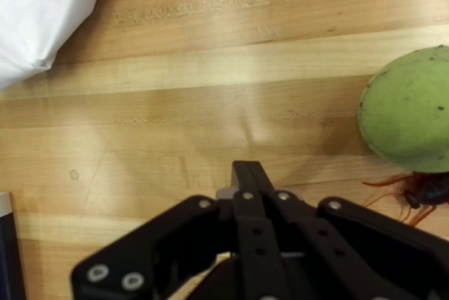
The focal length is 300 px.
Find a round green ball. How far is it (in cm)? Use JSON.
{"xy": [415, 111], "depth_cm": 13.6}
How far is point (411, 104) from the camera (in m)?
0.137
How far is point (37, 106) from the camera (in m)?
0.271
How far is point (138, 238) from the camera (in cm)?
9.7
